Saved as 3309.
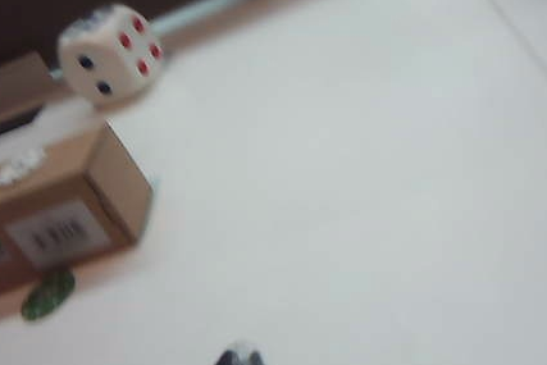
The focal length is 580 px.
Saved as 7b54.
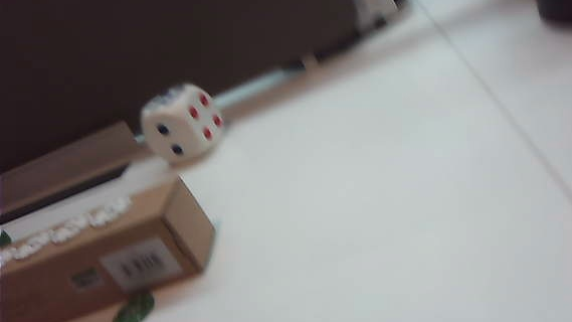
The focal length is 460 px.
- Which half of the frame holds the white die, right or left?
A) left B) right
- A
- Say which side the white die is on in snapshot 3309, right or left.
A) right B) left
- B
